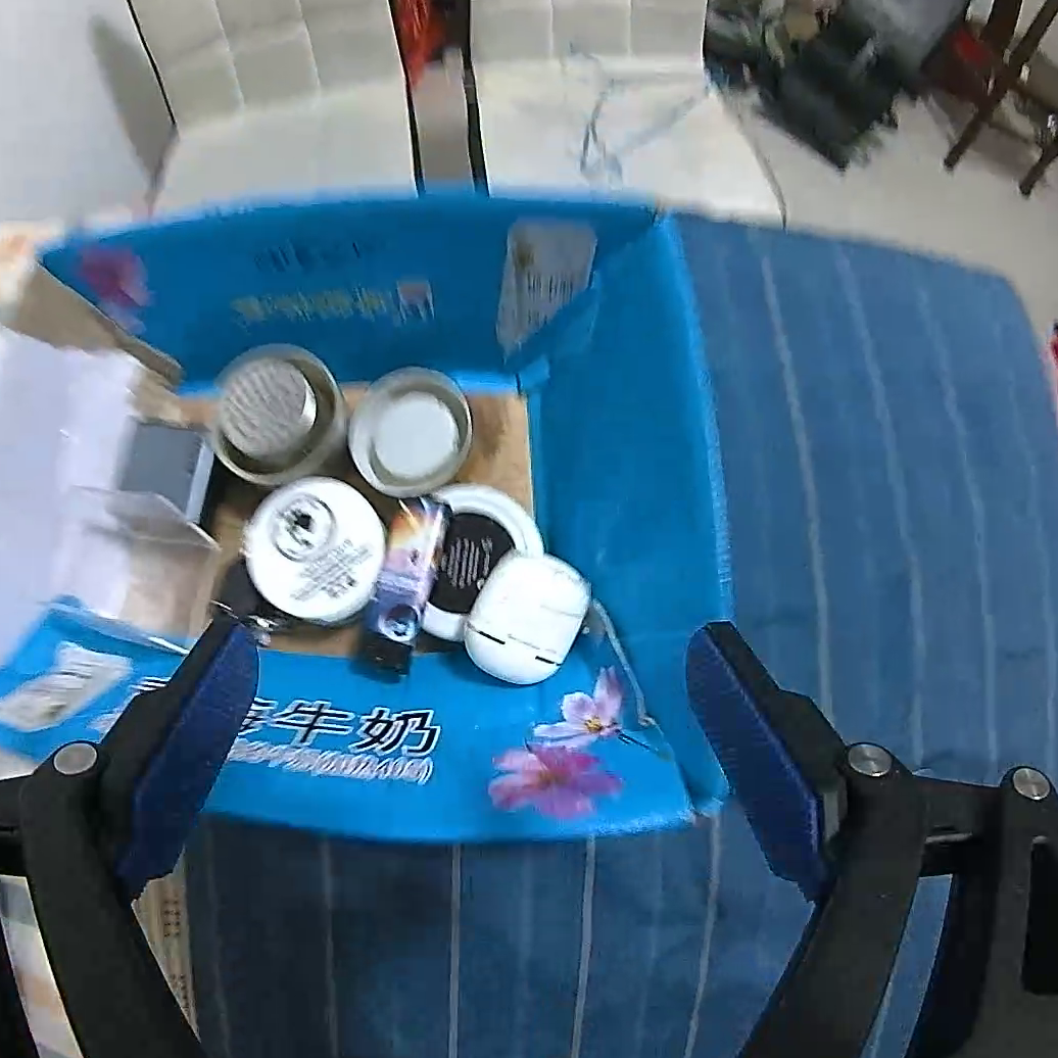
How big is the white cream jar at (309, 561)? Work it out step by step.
Physical span ~ 6.9 cm
Edge pixels: (293, 617), (333, 478)
Apparent span = sqrt((333 - 293)**2 + (617 - 478)**2) = 145 px
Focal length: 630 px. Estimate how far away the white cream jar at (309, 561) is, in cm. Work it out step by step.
Depth = focal length * physical span / apparent span = 630 * 6.9 / 145 = 30.0 cm
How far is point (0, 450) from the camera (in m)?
0.259
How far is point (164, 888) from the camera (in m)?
0.264
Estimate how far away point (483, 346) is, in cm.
32.7
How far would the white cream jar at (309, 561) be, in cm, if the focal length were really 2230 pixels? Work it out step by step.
Depth = focal length * physical span / apparent span = 2230 * 6.9 / 145 = 106.1 cm
